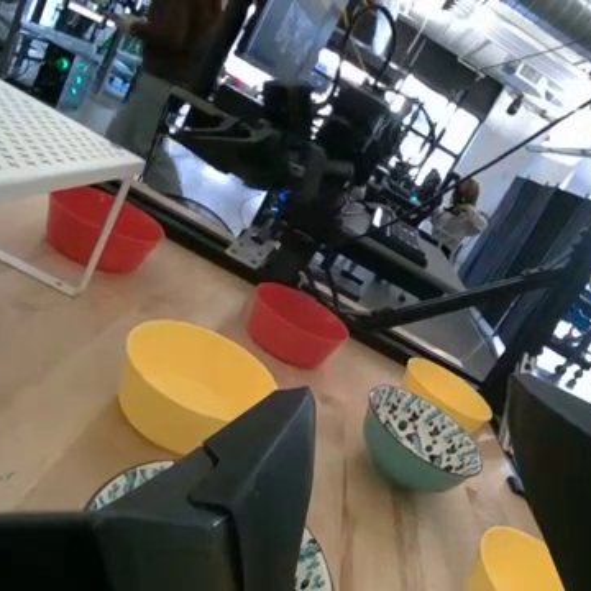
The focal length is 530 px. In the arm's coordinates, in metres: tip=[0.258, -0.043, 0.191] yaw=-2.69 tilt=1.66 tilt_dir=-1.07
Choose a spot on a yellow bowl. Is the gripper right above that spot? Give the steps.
Yellow bowl: at (197, 380)
Going straight down, the gripper lands: below the picture
Error right in the picture ~ -0.057 m
Error up in the picture ~ 0.292 m
Picture right, in the arm's axes = (cos(yaw), sin(yaw)) = (cos(-2.69), sin(-2.69)) = (-0.900, -0.436)
Picture up, in the arm's axes = (-sin(yaw), cos(yaw)) = (0.436, -0.900)
Move = error right * picture right + error up * picture up = -0.057 * (-0.900, -0.436) + 0.292 * (0.436, -0.900) = (0.179, -0.238) m
New position = tip + move = (0.258, -0.043) + (0.179, -0.238) = (0.437, -0.281) m
Distance to move = sqrt(0.179**2 + (-0.238)**2) = 0.298 m
Lined up (within 0.02 m)? 0.298 >= 0.02, so no
